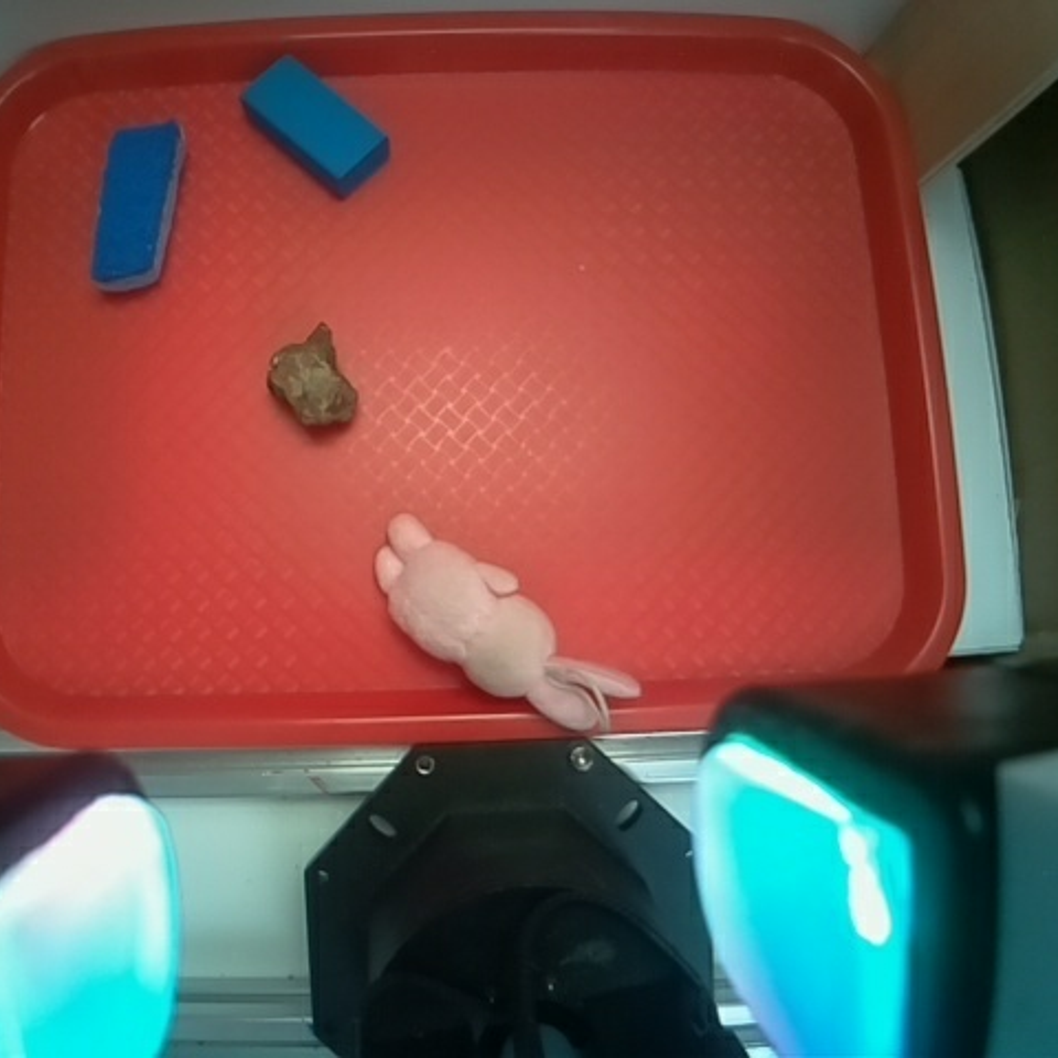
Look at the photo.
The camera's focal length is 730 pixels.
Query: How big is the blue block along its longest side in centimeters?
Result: 6.4cm
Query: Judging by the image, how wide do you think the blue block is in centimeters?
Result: 3.4cm
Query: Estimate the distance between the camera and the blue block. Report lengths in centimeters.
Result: 29.9cm
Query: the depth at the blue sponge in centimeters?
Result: 29.3cm
